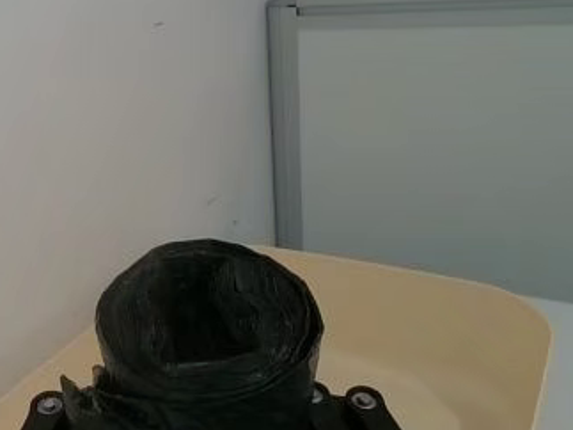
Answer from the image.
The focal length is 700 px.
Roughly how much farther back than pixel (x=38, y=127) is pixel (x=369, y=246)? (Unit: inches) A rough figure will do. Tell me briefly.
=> Estimated 12 in.
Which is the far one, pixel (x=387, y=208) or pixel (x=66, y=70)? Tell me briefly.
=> Looks like pixel (x=387, y=208).
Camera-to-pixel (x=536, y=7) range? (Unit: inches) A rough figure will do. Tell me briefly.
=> Roughly 22 in.
